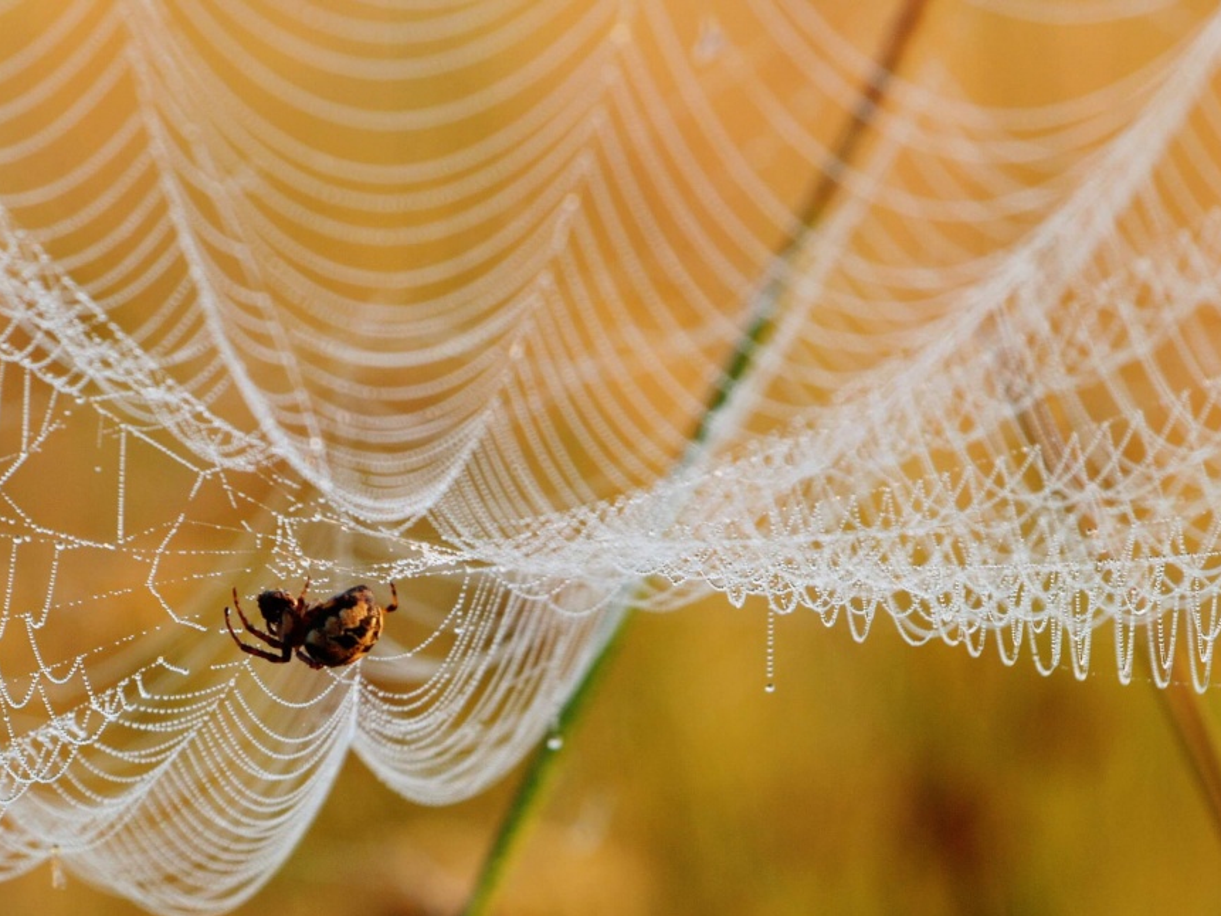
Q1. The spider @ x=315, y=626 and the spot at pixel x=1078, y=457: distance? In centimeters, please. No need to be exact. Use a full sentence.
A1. The estimated distance from the spot at pixel x=1078, y=457 to the spider @ x=315, y=626 is 9 centimetres.

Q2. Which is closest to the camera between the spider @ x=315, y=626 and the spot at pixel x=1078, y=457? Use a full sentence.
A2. From the camera's viewpoint, the closer of the spider @ x=315, y=626 and the spot at pixel x=1078, y=457 is the spider @ x=315, y=626.

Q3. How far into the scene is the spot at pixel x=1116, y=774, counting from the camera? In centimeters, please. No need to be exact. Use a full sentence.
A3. From the lens, the spot at pixel x=1116, y=774 is about 22 centimetres away.

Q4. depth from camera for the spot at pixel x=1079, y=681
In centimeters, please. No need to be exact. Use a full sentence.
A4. Relative to the camera, the spot at pixel x=1079, y=681 sits at a depth of 21 centimetres.

